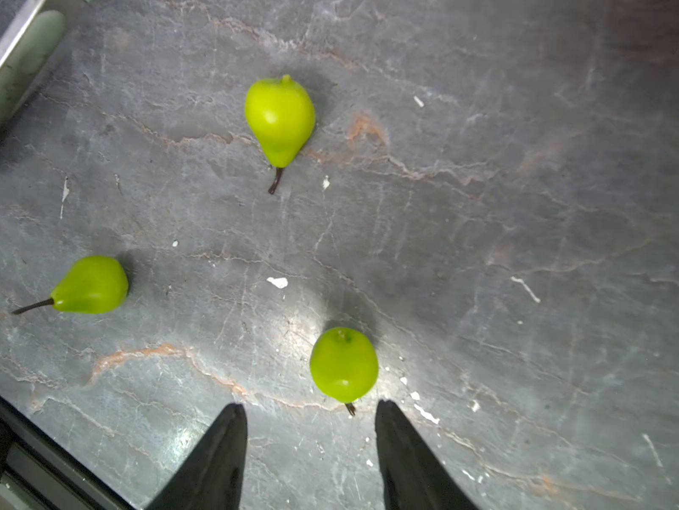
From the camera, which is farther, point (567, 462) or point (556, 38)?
point (567, 462)

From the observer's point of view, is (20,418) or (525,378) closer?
(525,378)

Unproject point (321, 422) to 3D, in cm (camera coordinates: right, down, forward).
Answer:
(-1.1, 8.7, 15.8)

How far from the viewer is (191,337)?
0.531ft

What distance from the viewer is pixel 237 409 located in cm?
8.6

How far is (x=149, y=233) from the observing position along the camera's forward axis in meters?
0.156

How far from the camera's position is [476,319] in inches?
5.58

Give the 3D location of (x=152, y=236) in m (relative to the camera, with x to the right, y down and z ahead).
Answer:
(-0.110, -0.010, 0.156)

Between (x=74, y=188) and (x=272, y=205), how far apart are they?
0.129m

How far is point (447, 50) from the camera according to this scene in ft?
0.421

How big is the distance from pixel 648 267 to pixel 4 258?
0.357m

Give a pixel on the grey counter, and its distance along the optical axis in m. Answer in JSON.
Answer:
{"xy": [529, 221], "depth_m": 0.134}

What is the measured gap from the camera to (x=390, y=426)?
0.082 meters

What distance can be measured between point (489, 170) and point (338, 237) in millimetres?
72

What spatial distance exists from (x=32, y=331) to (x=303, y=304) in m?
0.197

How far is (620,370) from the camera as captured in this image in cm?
13.8

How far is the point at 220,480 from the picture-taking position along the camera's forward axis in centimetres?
6.8

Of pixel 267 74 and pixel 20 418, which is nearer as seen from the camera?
pixel 267 74
